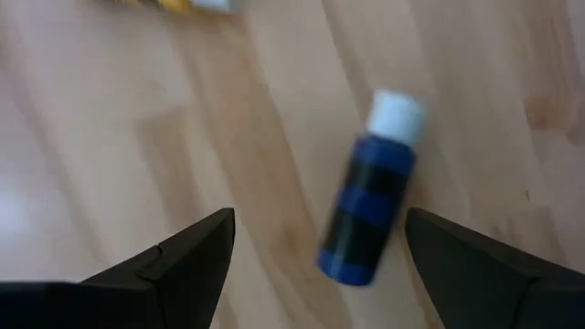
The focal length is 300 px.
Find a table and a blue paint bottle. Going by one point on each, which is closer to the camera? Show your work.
Table: pixel (110, 164), depth ≈ 18.5 cm
Blue paint bottle: pixel (368, 213), depth ≈ 14.7 cm
Compare the depths: 14.7 < 18.5
Closer: blue paint bottle
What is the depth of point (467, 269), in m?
0.075
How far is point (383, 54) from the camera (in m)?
0.172
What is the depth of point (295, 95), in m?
0.176
